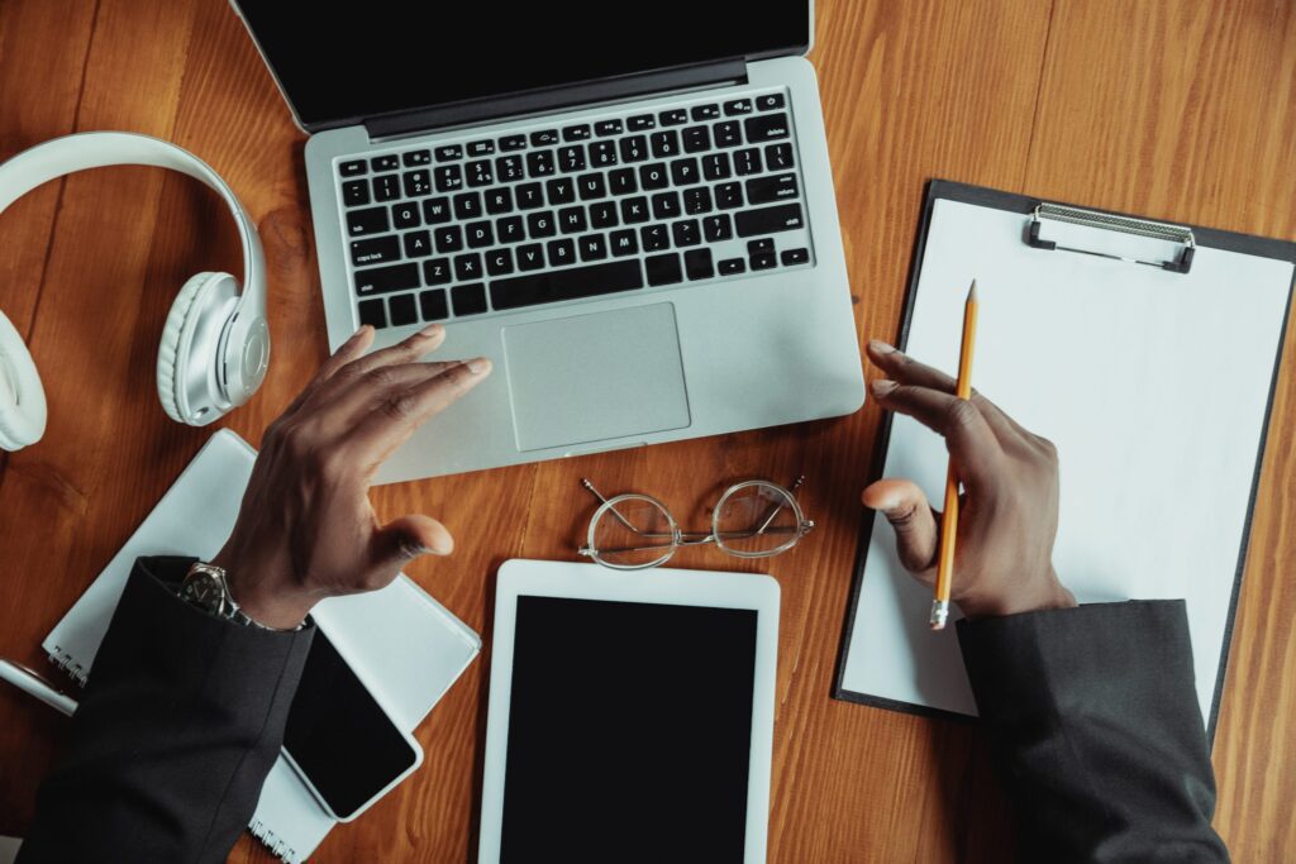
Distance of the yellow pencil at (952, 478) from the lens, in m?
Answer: That's 0.632 metres.
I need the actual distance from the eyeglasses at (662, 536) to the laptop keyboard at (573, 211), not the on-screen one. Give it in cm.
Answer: I'd say 20.2 centimetres.
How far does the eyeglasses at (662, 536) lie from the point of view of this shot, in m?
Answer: Approximately 0.705 metres.
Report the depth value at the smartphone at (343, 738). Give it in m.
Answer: Around 0.690 metres.
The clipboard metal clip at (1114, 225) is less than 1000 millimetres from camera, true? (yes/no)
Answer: Yes
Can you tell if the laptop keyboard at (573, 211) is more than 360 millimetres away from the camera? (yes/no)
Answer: Yes
